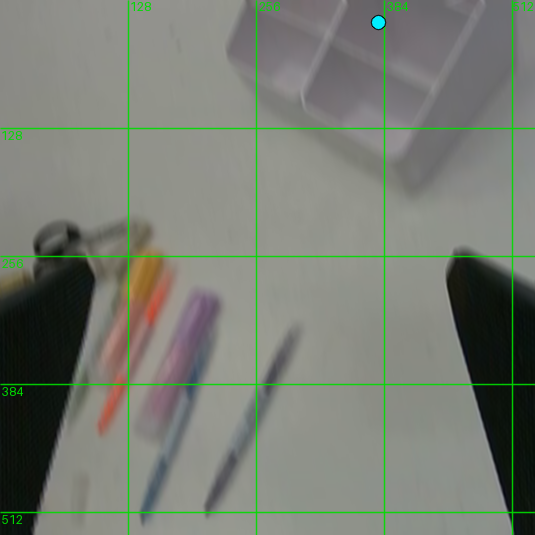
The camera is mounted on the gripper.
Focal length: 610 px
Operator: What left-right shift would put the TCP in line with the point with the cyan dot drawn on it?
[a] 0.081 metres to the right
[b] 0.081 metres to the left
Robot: a
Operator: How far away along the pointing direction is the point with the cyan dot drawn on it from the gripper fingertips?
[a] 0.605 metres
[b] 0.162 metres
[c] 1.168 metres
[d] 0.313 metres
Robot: d
